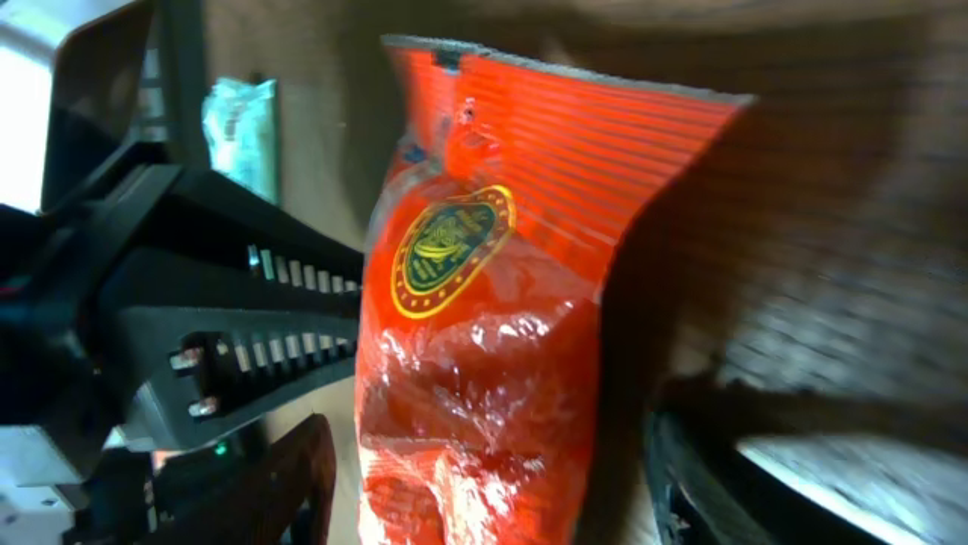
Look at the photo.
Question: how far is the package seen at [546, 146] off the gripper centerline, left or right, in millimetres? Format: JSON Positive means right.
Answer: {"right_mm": 12}

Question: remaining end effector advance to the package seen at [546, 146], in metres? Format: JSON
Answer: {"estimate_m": 0.016}

